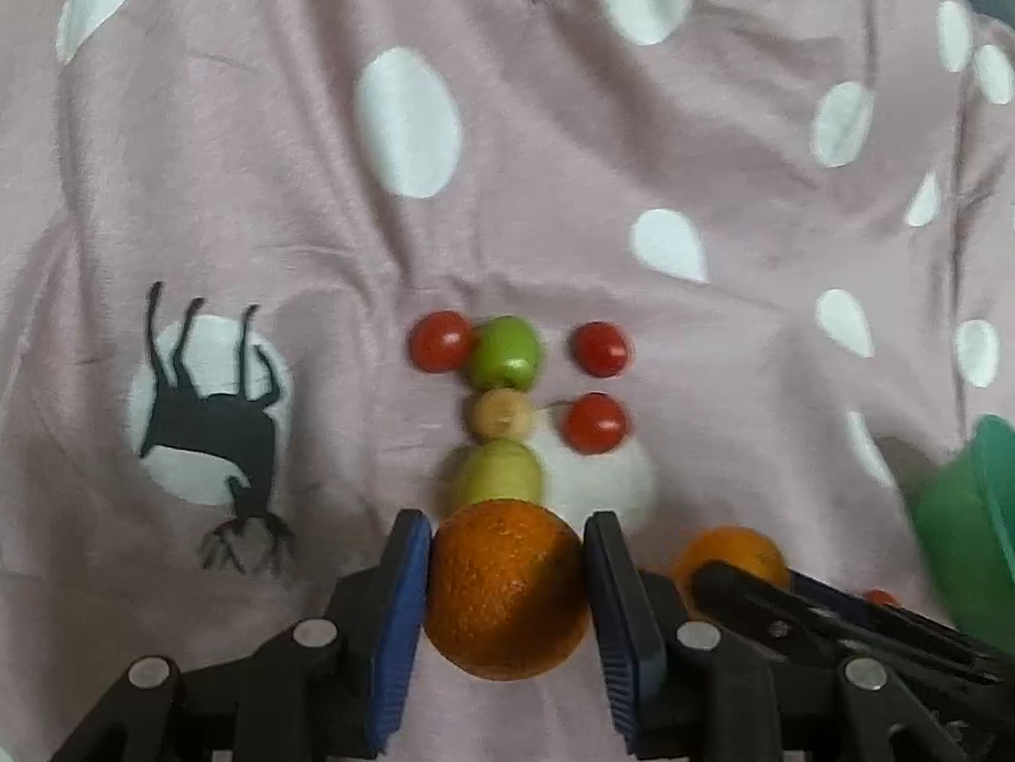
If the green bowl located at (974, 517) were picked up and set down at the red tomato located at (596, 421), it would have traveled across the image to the left.
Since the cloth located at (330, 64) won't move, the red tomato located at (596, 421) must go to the left in the image to meet it.
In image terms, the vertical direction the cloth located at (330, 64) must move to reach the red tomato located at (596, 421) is down.
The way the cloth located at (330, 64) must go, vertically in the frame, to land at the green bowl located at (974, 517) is down.
